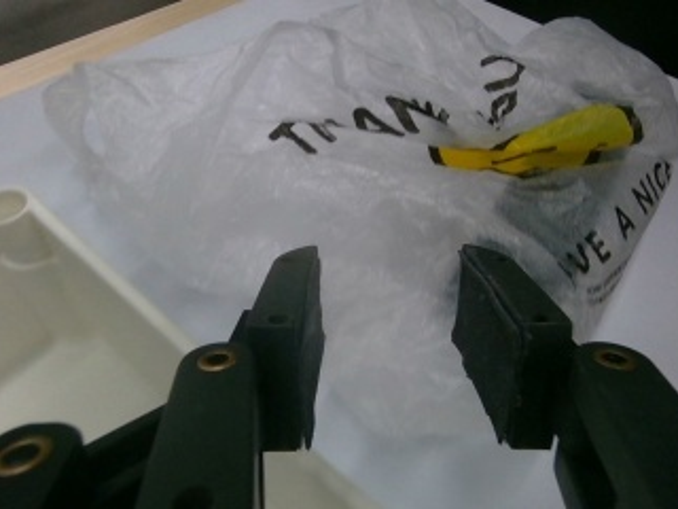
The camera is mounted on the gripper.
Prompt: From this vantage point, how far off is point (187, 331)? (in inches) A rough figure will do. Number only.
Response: 9

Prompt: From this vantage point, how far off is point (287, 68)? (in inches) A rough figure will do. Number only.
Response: 9

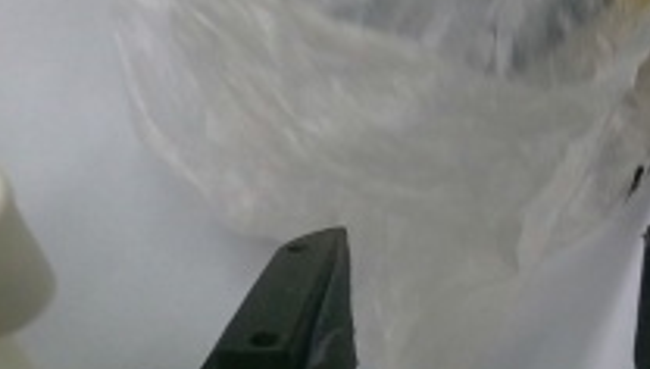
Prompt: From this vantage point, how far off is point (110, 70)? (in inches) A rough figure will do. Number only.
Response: 10

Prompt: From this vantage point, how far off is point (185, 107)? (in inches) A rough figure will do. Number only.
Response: 9

